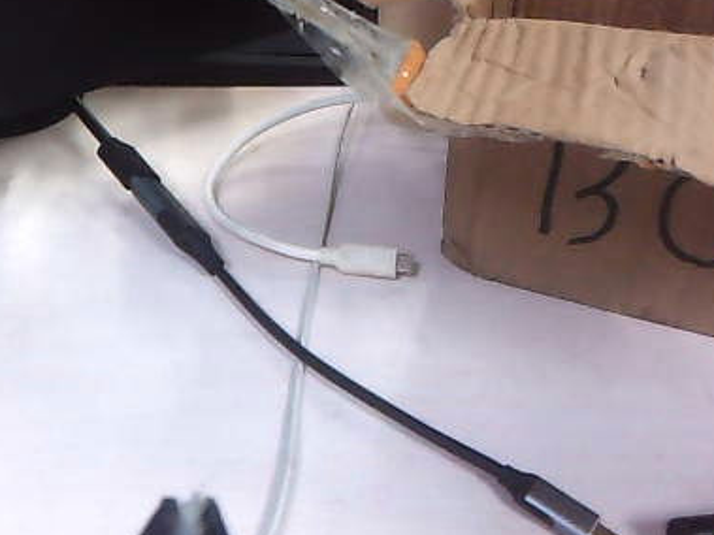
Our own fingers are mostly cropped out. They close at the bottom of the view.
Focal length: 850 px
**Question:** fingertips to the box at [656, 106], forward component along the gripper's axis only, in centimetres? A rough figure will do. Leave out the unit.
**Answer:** 15

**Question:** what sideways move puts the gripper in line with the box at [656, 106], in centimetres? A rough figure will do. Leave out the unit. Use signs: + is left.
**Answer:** -11

